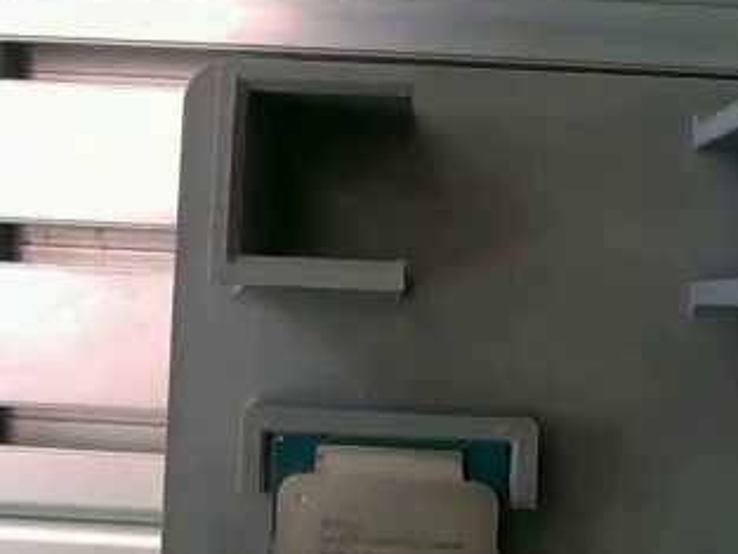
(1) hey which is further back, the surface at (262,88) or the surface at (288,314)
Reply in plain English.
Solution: The surface at (288,314), I'd say.
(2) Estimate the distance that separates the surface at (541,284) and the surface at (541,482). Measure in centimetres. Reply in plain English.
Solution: 4.1 centimetres
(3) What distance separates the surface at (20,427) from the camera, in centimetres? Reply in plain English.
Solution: Maybe 20.7 centimetres.
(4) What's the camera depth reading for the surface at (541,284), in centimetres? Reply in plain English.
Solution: About 19.5 centimetres from the camera.
